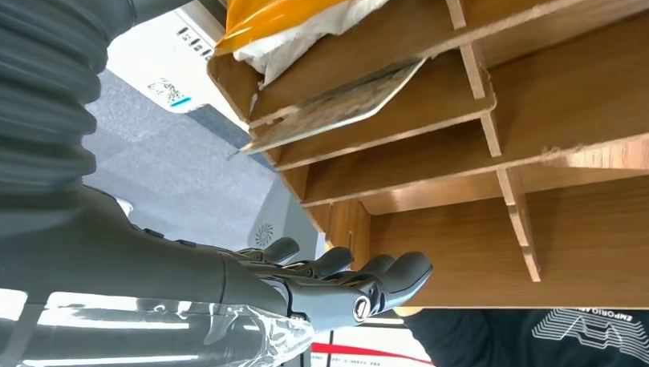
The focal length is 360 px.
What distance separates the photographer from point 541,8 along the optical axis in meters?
0.101

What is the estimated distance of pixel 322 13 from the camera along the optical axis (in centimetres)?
13.4

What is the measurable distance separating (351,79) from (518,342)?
74.5 centimetres

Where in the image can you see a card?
(339, 108)

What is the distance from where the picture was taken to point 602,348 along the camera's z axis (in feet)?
2.220

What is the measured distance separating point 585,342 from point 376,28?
0.814 metres

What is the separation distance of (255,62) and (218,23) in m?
0.046

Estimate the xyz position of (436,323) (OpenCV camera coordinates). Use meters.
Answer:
(0.203, 0.255, 0.652)

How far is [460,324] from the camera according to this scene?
660mm

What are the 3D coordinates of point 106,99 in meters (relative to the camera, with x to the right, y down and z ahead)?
(-1.003, -0.386, 1.635)

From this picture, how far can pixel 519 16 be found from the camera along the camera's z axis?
0.340ft

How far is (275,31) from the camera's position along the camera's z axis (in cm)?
13.9

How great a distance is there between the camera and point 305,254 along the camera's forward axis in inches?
52.88

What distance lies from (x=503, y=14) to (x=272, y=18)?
0.081 meters

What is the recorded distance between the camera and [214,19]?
0.181 m
